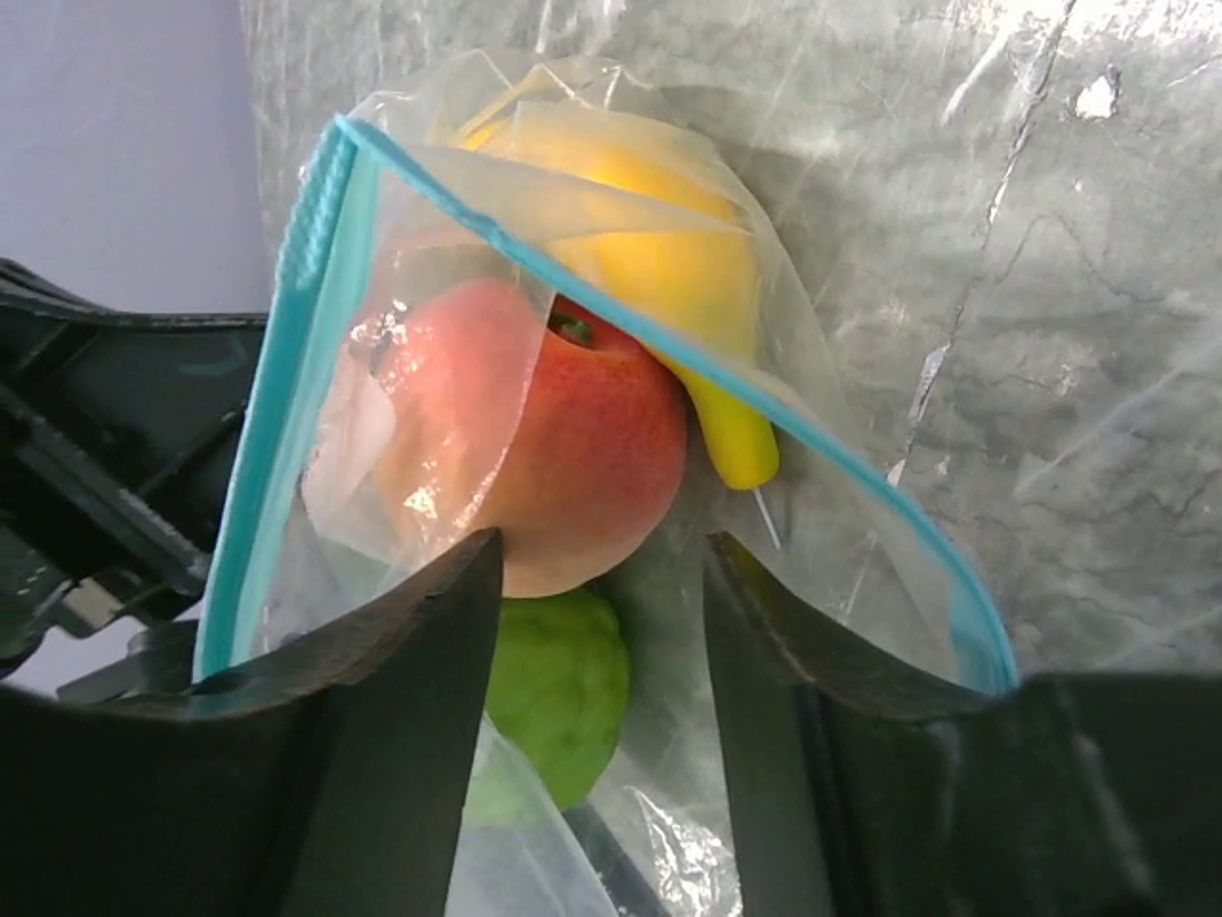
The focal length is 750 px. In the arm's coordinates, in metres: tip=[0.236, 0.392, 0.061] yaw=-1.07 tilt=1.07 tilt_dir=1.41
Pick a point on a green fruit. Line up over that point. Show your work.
Green fruit: at (558, 686)
Going straight down, the gripper lands at: (608, 544)
Gap right in the image ≈ -0.044 m
Gap up in the image ≈ -0.062 m
Image right, in the arm's axes = (cos(yaw), sin(yaw)) = (cos(-1.07), sin(-1.07)) = (0.480, -0.877)
Image up, in the arm's axes = (-sin(yaw), cos(yaw)) = (0.877, 0.480)
Move = gap right · image right + gap up · image up = -0.044 · (0.480, -0.877) + (-0.062) · (0.877, 0.480) = (-0.075, 0.009) m
New position = tip + move = (0.236, 0.392) + (-0.075, 0.009) = (0.161, 0.401) m
Length of the move = √((-0.075)² + 0.009²) = 0.076 m
Lined up to begin with (within 0.02 m)? 0.076 ≥ 0.02, so no
